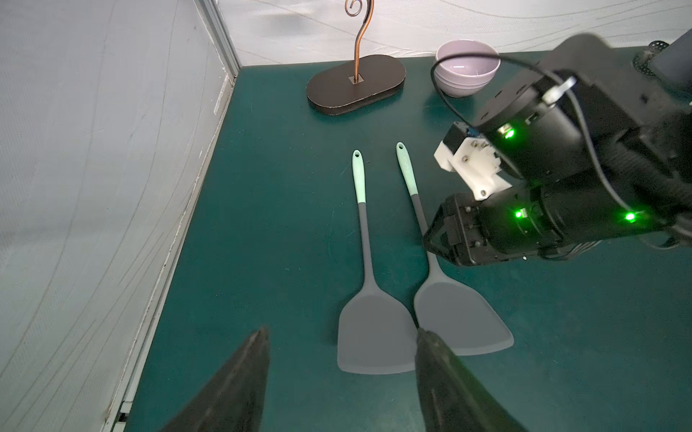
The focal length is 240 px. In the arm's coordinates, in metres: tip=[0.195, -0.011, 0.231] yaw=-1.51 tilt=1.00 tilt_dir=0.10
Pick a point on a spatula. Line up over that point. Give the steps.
Spatula: at (376, 345)
Where the gripper would land: (355, 355)
Gap right in the image ≈ 0.025 m
Gap up in the image ≈ 0.010 m
Image right, in the arm's axes = (cos(yaw), sin(yaw)) = (cos(-1.51), sin(-1.51)) = (0.061, -0.998)
Image up, in the arm's axes = (-sin(yaw), cos(yaw)) = (0.998, 0.061)
Move = gap right × image right + gap up × image up = 0.025 × (0.061, -0.998) + 0.010 × (0.998, 0.061) = (0.012, -0.024) m
Goal = tip + move = (0.195, -0.011) + (0.012, -0.024) = (0.207, -0.035) m
Length of the move = √(0.012² + (-0.024)²) = 0.027 m
Lined up before moving (within 0.02 m)? 0.027 ≥ 0.02, so no
